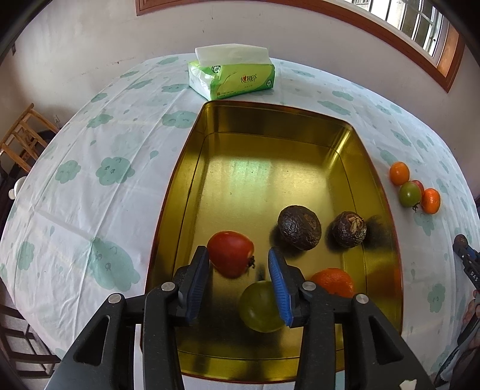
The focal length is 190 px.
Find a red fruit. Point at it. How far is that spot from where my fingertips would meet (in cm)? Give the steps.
Where the fingertips would meet: at (238, 252), depth ~ 13.1 cm
Red fruit: at (230, 251), depth ~ 11.5 cm
Forward = object depth - fingertip depth = 11.5 - 13.1 = -1.6 cm
Right of the fingertips ~ -0.5 cm
Down from the fingertips ~ -0.5 cm
Straight-line distance = sqrt(forward**2 + right**2 + down**2) = sqrt((-1.6)**2 + (-0.5)**2 + (-0.5)**2) = 1.7 cm
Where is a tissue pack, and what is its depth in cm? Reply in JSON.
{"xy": [224, 70], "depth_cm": 22.9}
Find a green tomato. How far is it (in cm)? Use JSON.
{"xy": [257, 305], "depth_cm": 10.0}
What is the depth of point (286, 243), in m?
0.15
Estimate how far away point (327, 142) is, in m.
0.21
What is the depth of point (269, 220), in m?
0.16
